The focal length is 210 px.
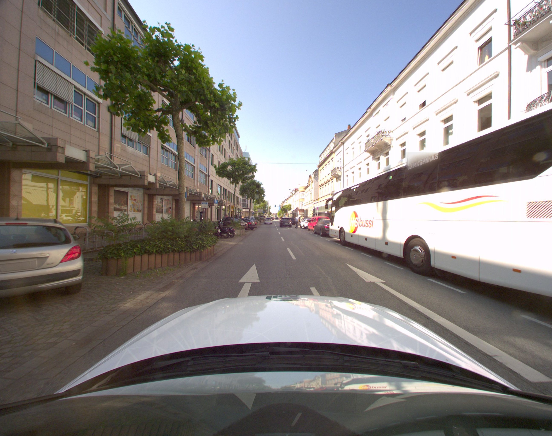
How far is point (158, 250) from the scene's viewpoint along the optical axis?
20.4 feet

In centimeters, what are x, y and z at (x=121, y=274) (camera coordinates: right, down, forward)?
(-410, 149, 535)

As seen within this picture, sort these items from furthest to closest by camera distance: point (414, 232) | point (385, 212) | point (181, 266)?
1. point (385, 212)
2. point (181, 266)
3. point (414, 232)

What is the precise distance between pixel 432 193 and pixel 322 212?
39.2m

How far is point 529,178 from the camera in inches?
131

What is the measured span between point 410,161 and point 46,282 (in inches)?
357

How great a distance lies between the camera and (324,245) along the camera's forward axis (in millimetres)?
11252

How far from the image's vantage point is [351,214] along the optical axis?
10.6 m

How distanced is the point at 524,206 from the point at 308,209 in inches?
2528

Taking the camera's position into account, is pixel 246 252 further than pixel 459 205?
Yes

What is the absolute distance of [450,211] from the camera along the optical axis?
4.85 m

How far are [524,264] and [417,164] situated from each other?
3.56 m

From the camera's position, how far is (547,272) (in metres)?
3.11

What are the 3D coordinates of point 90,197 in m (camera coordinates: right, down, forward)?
(-12.09, -1.20, 13.19)

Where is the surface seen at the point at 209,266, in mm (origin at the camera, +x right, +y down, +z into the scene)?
(-2239, 1559, 6604)

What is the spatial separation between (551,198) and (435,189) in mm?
2206

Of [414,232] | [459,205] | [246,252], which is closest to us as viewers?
[459,205]

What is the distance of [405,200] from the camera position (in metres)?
6.48

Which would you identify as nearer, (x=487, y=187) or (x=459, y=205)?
(x=487, y=187)

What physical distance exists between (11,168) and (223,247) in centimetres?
980

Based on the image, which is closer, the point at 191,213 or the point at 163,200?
the point at 163,200

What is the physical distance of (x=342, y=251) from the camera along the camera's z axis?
9516mm

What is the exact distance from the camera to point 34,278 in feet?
11.2
